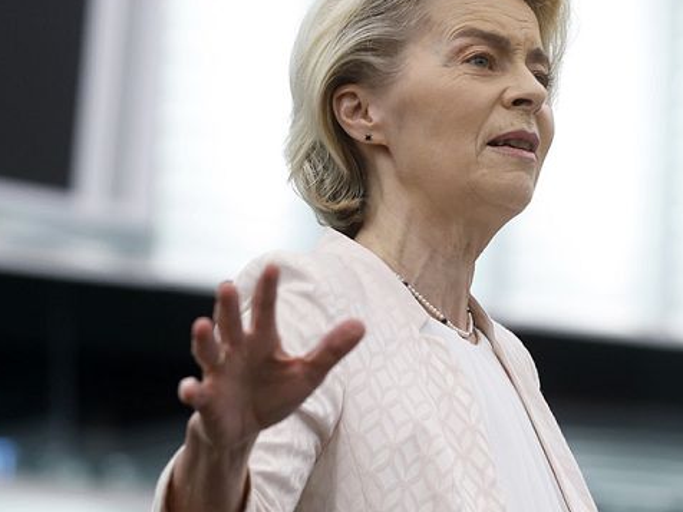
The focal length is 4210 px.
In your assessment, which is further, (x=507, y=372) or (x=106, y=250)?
(x=106, y=250)

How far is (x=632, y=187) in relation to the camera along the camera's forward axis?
1360cm

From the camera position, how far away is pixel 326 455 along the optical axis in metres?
3.14

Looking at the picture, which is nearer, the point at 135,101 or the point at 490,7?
the point at 490,7

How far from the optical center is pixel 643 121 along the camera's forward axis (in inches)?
536

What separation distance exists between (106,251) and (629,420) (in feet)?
6.91

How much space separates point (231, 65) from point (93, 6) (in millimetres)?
1725

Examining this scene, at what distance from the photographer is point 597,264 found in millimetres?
13505

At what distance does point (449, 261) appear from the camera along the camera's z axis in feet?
11.5

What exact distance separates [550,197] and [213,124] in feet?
4.25

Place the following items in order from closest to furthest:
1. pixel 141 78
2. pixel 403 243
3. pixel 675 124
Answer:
pixel 403 243 < pixel 141 78 < pixel 675 124

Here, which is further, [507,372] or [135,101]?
[135,101]

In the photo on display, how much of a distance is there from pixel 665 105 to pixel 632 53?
0.68 ft

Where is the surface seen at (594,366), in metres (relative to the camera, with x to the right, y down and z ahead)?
(0.95, 0.41, 15.76)

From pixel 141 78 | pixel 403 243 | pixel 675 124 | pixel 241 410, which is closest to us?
pixel 241 410

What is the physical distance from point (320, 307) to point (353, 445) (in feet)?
0.41

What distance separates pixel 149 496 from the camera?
38.5 feet

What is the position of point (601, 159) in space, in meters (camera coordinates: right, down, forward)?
(0.84, -0.31, 13.61)

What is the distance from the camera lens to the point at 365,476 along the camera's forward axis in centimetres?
311

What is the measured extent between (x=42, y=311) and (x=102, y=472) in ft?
7.57

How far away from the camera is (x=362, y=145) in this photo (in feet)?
11.7

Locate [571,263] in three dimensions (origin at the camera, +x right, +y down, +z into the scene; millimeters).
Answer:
(735, 23, 13479)

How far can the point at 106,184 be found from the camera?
440 inches
